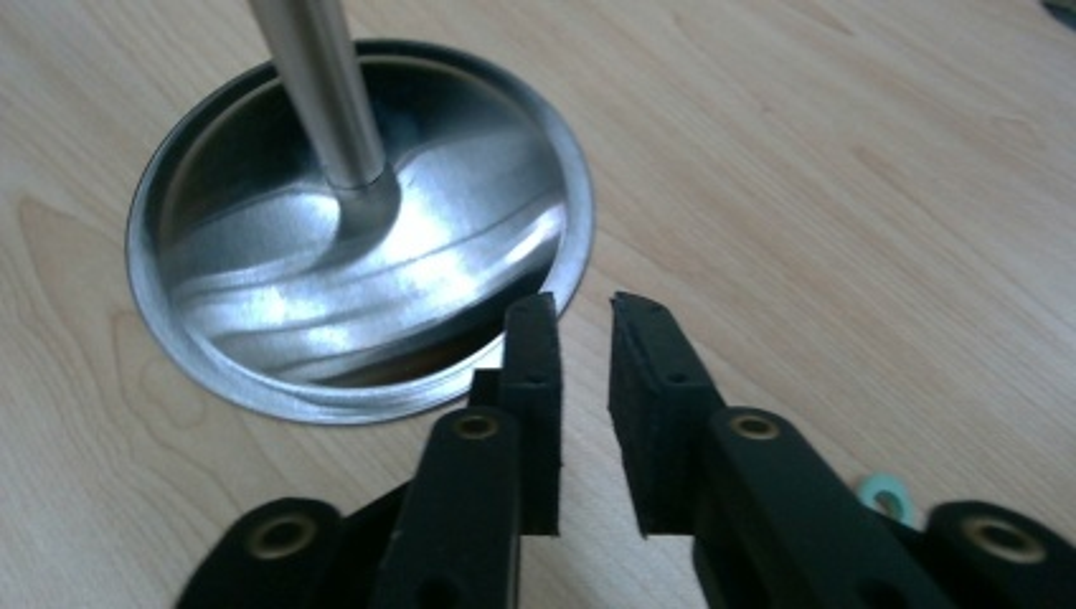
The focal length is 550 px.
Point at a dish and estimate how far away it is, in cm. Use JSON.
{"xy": [315, 315], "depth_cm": 16.2}
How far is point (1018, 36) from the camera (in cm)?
23.6
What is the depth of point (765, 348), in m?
0.17
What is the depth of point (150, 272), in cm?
16.3
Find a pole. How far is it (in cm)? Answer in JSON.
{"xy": [323, 102], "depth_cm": 13.6}
